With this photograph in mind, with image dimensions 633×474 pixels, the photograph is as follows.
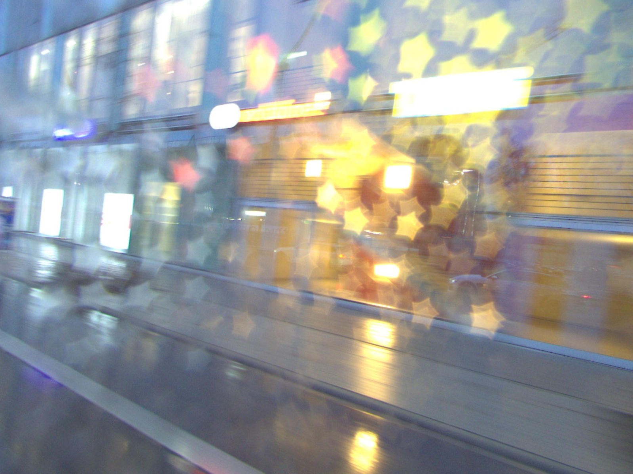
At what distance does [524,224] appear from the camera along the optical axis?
7674mm

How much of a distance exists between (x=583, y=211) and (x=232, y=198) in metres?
8.16

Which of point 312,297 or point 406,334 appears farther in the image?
point 312,297

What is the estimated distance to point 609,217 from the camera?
702 centimetres

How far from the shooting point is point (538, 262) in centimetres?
751

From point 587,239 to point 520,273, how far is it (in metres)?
1.19

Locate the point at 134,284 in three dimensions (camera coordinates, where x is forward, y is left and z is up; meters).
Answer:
(8.57, 4.13, -1.04)

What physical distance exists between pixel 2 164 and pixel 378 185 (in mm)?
11230

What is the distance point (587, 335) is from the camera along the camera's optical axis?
7.05 metres

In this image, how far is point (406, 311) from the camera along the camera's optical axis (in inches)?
339

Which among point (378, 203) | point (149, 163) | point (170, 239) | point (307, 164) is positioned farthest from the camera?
point (170, 239)

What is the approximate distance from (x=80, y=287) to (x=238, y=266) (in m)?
4.26

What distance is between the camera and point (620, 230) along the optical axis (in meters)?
6.95

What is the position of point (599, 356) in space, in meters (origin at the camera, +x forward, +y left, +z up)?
(6.95, -4.84, -1.98)

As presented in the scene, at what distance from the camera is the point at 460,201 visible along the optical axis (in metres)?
8.12

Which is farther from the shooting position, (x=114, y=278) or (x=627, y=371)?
(x=114, y=278)

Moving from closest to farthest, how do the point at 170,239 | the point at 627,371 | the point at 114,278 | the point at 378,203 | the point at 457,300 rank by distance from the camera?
the point at 627,371, the point at 457,300, the point at 114,278, the point at 378,203, the point at 170,239

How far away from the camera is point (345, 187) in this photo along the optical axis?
15.4 metres

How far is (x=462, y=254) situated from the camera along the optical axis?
26.6 feet

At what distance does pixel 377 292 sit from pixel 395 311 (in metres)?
3.22

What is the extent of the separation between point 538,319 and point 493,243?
5.13 feet

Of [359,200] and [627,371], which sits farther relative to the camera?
[359,200]

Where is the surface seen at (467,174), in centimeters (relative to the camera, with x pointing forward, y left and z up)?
(811, -302, 121)
